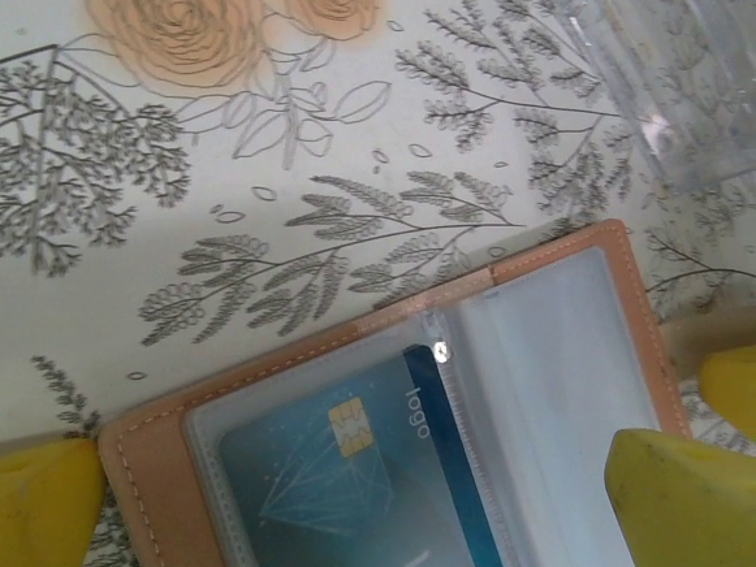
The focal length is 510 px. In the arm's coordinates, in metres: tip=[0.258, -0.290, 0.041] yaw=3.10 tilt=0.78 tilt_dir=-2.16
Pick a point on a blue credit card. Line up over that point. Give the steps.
Blue credit card: pixel (353, 483)
Going straight down, the gripper lands at: (312, 447)
Gap right in the picture ≈ 0.010 m
Gap up in the picture ≈ -0.008 m
Picture right, in the arm's axes = (cos(yaw), sin(yaw)) = (cos(3.10), sin(3.10)) = (-0.999, 0.042)
Picture up, in the arm's axes = (-sin(yaw), cos(yaw)) = (-0.042, -0.999)
Move = gap right · picture right + gap up · picture up = 0.010 · (-0.999, 0.042) + (-0.008) · (-0.042, -0.999) = (-0.010, 0.008) m
Goal = tip + move = (0.258, -0.290) + (-0.010, 0.008) = (0.248, -0.282) m
Distance to move = √((-0.010)² + 0.008²) = 0.013 m
Already lined up (within 0.02 m)? 0.013 < 0.02, so yes
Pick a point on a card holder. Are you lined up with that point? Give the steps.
Card holder: pixel (543, 338)
Going straight down, the gripper lands at: (312, 447)
Gap right in the picture ≈ 0.073 m
Gap up in the picture ≈ 0.025 m
Picture right, in the arm's axes = (cos(yaw), sin(yaw)) = (cos(3.10), sin(3.10)) = (-0.999, 0.042)
Picture up, in the arm's axes = (-sin(yaw), cos(yaw)) = (-0.042, -0.999)
Move = gap right · picture right + gap up · picture up = 0.073 · (-0.999, 0.042) + 0.025 · (-0.042, -0.999) = (-0.074, -0.022) m
Goal = tip + move = (0.258, -0.290) + (-0.074, -0.022) = (0.184, -0.312) m
Distance to move = √((-0.074)² + (-0.022)²) = 0.077 m
Lined up (within 0.02 m)? 0.077 ≥ 0.02, so no
